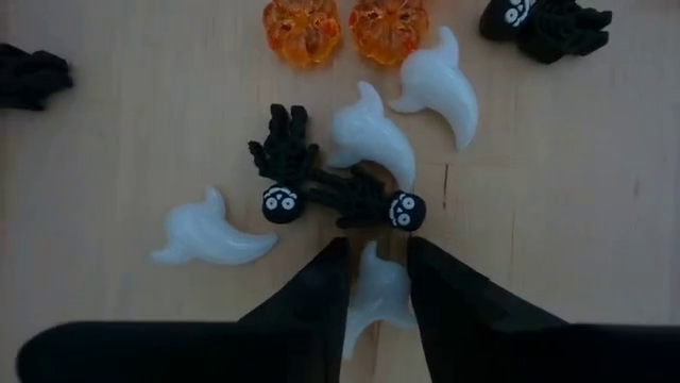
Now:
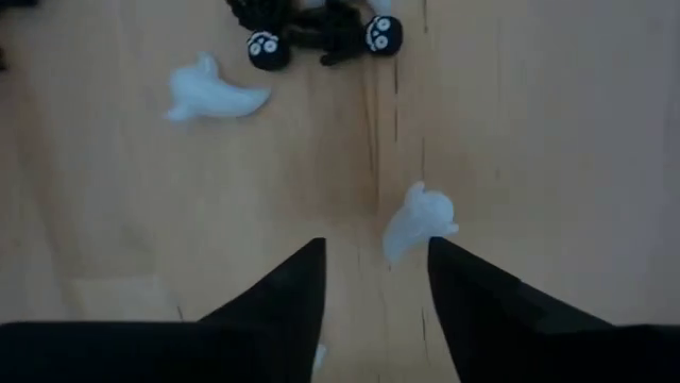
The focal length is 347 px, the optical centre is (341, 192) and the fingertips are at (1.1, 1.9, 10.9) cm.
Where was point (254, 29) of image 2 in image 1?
[273, 179]
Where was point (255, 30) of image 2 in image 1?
[274, 182]
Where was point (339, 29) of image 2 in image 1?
[362, 197]
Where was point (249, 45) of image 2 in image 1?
[265, 198]
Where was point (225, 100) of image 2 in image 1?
[225, 246]
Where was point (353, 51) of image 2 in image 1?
[373, 222]
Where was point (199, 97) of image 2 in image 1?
[196, 240]
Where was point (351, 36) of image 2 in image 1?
[373, 206]
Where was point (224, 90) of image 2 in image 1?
[226, 235]
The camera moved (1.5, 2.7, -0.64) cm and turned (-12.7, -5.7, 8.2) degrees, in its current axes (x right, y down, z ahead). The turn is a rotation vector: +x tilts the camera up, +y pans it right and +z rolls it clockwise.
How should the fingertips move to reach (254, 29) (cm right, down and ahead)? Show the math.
In image 1: (273, 179)
Lens distortion: small
With the camera's turn undone = (273, 179) rotated by (12.7, 5.7, -8.2) degrees = (300, 109)
Shift in y = 109 - 29 = 80 px
Pixels from centre = 109 - 192 = -83 px
Depth = (focal length * move down - pixels from centre * move ahead) / shift = (347 * 2.7 - (-83) * (-0.64)) / 80 = (936.9 - 53.12) / 80 = 883.78 / 80 = 11.0 cm
Right of the camera = (x - centre x) * depth / focal length = (254 - 341) * 11.0 / 347 = -2.8 cm
Down from the camera = (y - centre y) * depth / focal length = (29 - 192) * 11.0 / 347 = -5.2 cm
Offset = (right, down, depth) - fingertips = (-2.8, -5.2, 11.0) - (1.1, 1.9, 10.9) = (-3.9, -7.1, 0.1) cm
Would the fingertips close on that exact spot? no
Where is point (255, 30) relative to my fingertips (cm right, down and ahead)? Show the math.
In image 1: (274, 182)
Lens distortion: small
With the camera's turn undone = (274, 182) rotated by (12.7, 5.7, -8.2) degrees = (302, 112)
Shift in y = 112 - 30 = 82 px
Pixels from centre = 112 - 192 = -80 px
Depth = (focal length * move down - pixels from centre * move ahead) / shift = (347 * 2.7 - (-80) * (-0.64)) / 82 = (936.9 - 51.2) / 82 = 885.7 / 82 = 10.8 cm
Right of the camera = (x - centre x) * depth / focal length = (255 - 341) * 10.8 / 347 = -2.7 cm
Down from the camera = (y - centre y) * depth / focal length = (30 - 192) * 10.8 / 347 = -5.0 cm
Offset = (right, down, depth) - fingertips = (-2.7, -5.0, 10.8) - (1.1, 1.9, 10.9) = (-3.8, -6.9, -0.1) cm
Would the fingertips close on that exact spot? no
